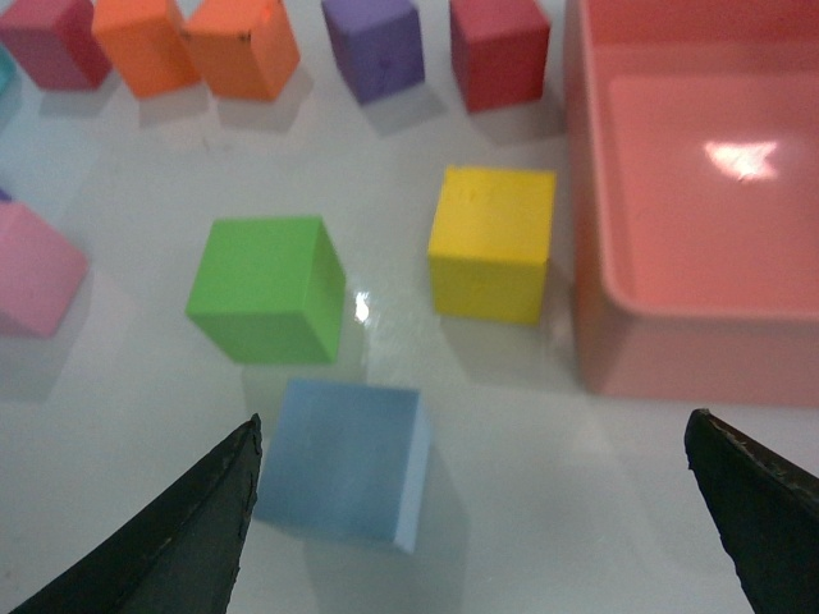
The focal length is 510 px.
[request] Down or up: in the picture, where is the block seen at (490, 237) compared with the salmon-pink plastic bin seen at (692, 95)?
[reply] Down.
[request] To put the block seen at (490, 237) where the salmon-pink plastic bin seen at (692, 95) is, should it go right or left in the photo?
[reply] Right.
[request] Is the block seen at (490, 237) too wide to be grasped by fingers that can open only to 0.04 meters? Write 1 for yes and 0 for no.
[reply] 1
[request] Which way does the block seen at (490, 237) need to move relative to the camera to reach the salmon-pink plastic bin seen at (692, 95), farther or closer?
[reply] Farther.
